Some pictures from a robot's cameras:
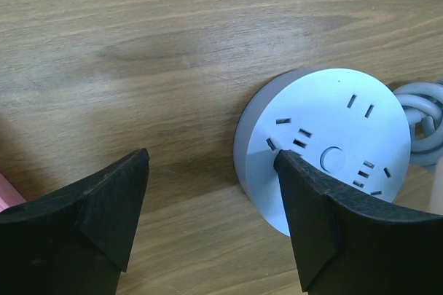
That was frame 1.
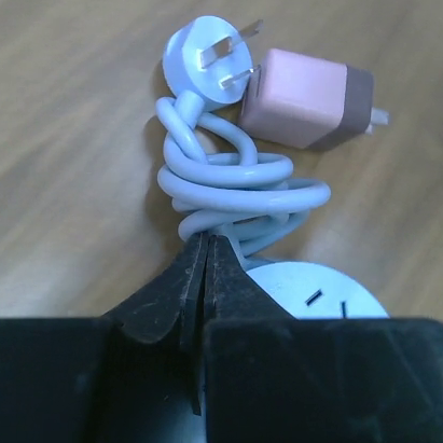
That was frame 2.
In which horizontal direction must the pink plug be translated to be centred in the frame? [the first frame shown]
right

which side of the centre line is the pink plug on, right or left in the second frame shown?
right

